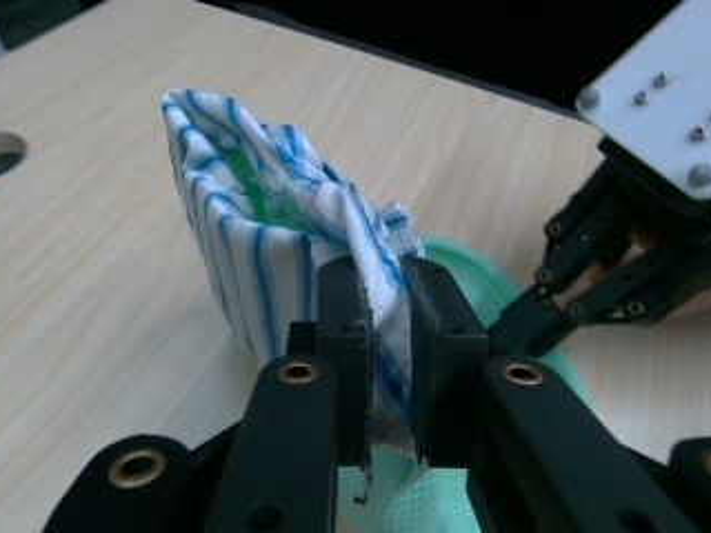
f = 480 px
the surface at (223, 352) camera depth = 233 millimetres
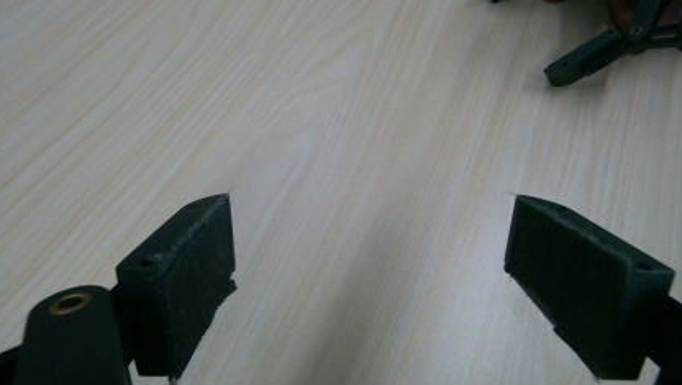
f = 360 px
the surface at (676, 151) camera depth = 222 millimetres
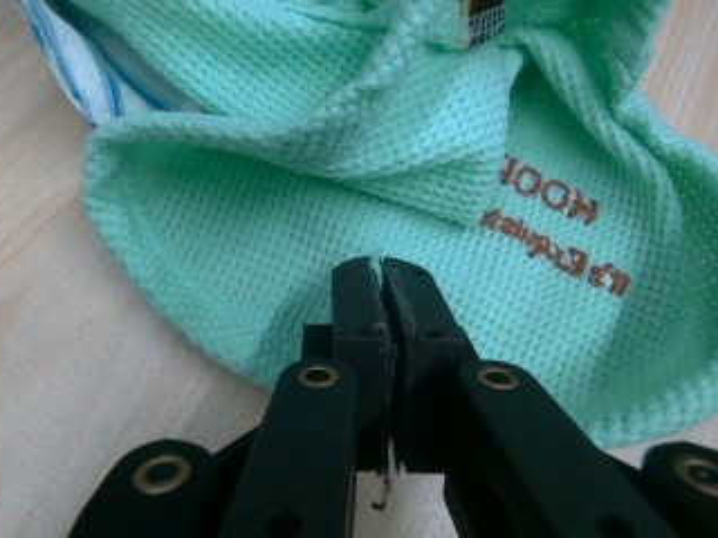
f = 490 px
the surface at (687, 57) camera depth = 161 millimetres
